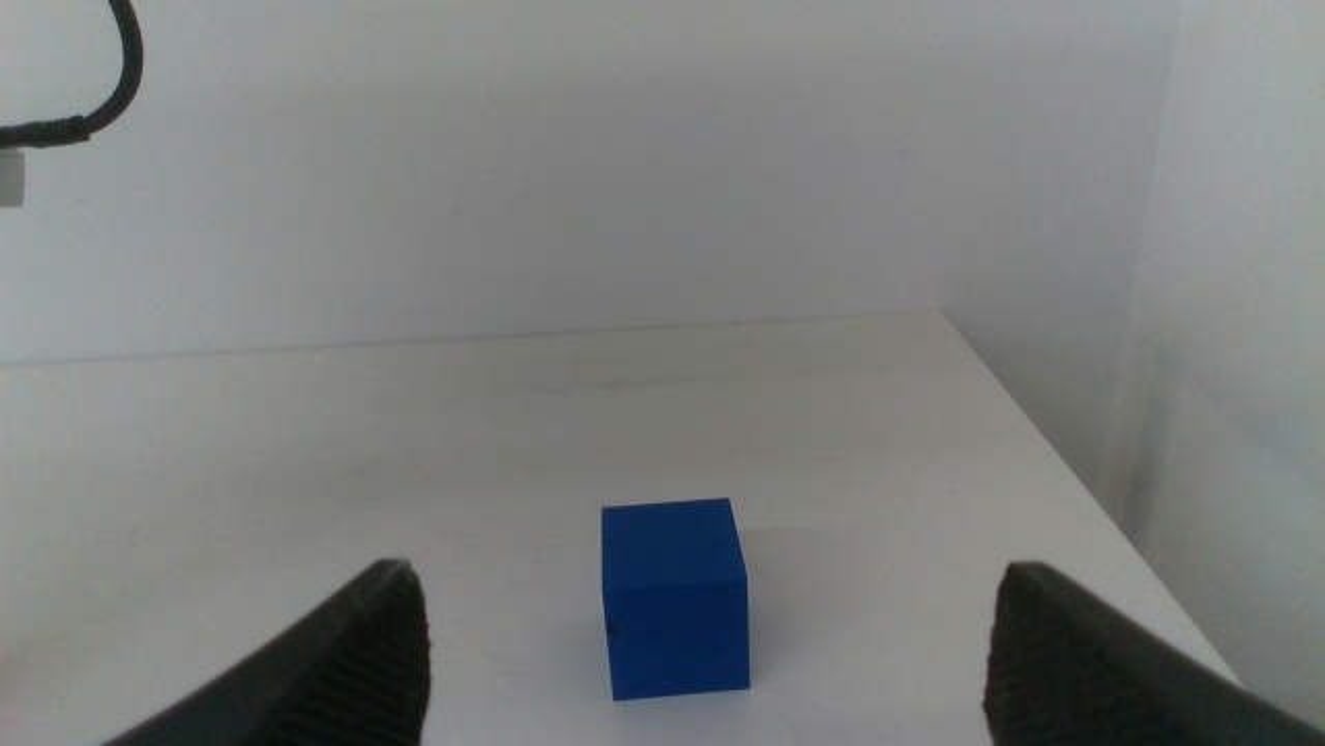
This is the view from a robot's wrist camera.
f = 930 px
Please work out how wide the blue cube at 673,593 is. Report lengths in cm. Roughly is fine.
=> roughly 5cm
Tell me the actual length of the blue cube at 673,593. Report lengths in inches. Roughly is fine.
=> roughly 3in
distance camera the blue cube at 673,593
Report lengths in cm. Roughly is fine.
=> roughly 31cm
